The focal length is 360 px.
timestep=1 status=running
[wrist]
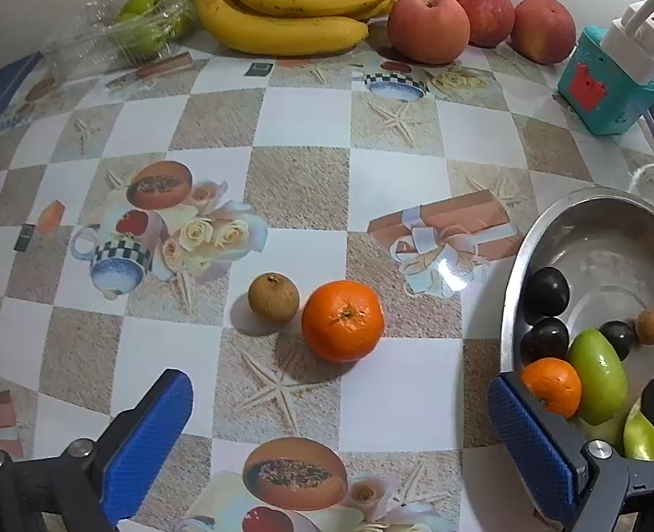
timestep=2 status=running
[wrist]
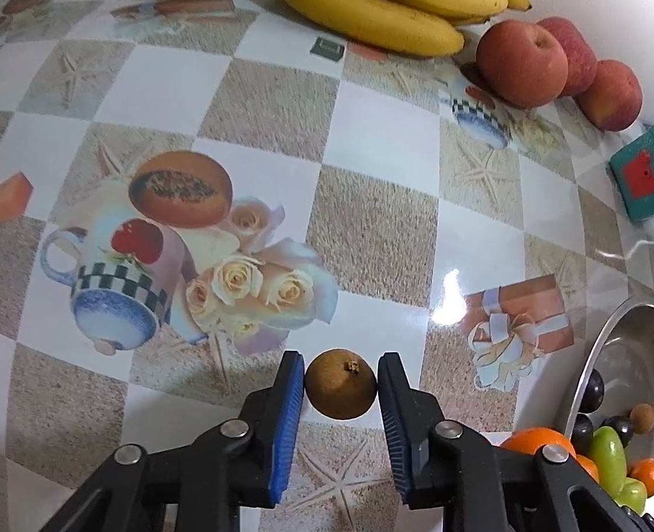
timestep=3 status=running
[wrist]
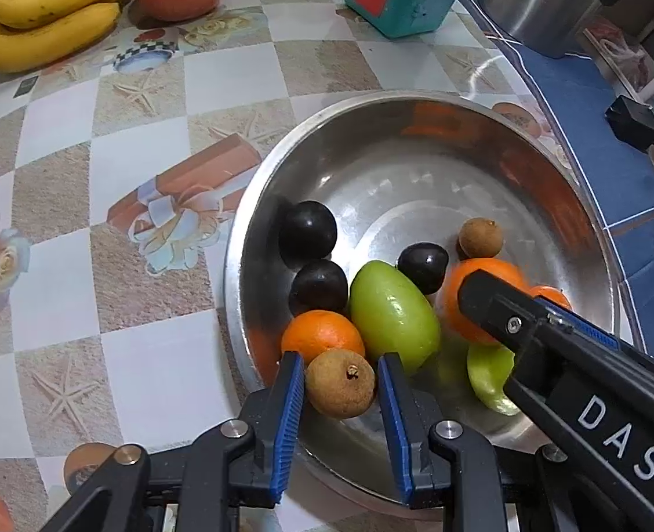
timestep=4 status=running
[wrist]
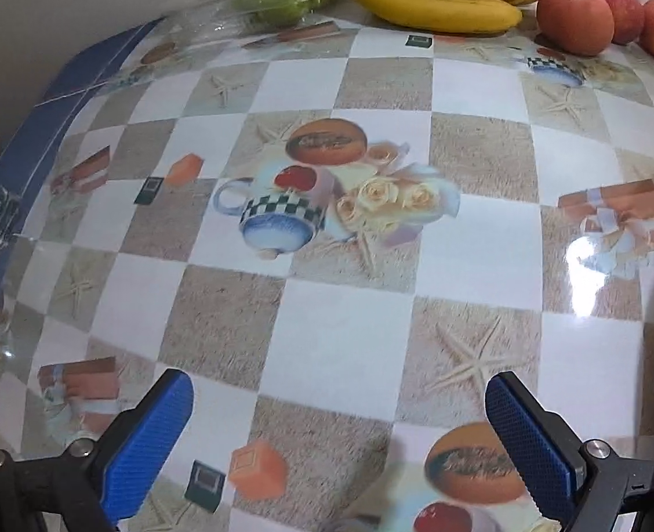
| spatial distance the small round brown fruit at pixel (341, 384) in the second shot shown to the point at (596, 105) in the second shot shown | 35.7 centimeters |
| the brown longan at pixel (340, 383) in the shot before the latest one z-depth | 11.1 centimeters |
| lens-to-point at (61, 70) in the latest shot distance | 45.0 centimeters |
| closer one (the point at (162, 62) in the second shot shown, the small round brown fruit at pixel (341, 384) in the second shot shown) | the small round brown fruit at pixel (341, 384) in the second shot shown |
